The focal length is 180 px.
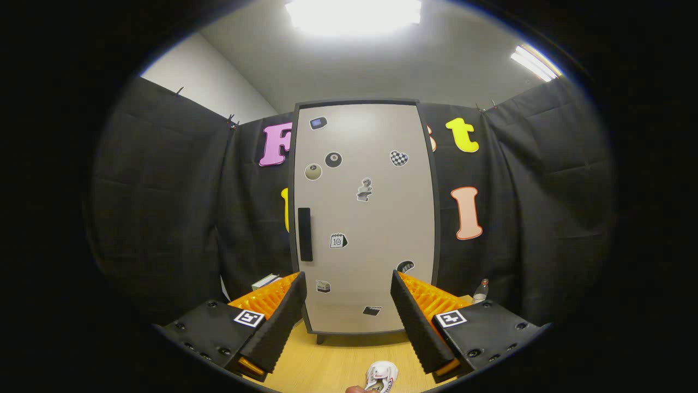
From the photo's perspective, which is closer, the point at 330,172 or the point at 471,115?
the point at 330,172

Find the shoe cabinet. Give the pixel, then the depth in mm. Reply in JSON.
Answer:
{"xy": [364, 218], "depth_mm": 420}

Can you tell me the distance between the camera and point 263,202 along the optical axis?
0.93m

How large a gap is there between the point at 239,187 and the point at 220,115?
28.14 inches

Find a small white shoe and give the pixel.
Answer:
[381,375]

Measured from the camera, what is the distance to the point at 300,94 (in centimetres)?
146.7

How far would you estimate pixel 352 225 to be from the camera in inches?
16.57

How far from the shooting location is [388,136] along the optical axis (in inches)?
16.94

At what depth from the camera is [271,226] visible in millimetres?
907

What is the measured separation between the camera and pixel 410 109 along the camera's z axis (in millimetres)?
432

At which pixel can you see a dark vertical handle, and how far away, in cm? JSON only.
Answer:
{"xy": [305, 233], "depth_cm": 41.3}

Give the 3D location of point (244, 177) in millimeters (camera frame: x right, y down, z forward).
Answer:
(-677, -186, 959)

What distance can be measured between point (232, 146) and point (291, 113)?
48.8 cm

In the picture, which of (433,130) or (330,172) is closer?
(330,172)

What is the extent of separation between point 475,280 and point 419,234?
2.587ft

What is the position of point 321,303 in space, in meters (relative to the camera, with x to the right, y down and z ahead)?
(-0.088, 0.318, 0.418)

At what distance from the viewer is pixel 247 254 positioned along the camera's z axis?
902 mm

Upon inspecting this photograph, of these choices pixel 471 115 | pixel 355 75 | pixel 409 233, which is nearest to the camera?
pixel 409 233

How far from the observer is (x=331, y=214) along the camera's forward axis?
42.5 cm

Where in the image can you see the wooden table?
(327, 363)

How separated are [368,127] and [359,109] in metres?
0.08

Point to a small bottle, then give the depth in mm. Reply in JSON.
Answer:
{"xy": [480, 291], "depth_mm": 519}
